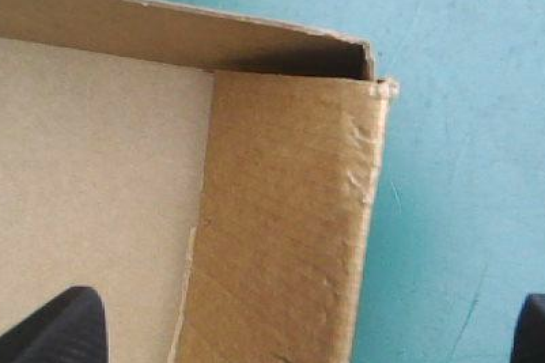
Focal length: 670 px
Q1. How far back from the lens is the box near (170, 158)? Use millimetres.
A1. 263

Q2. Does the direction the gripper faces take it within 30 mm of the box near (170, 158)?
A2. no

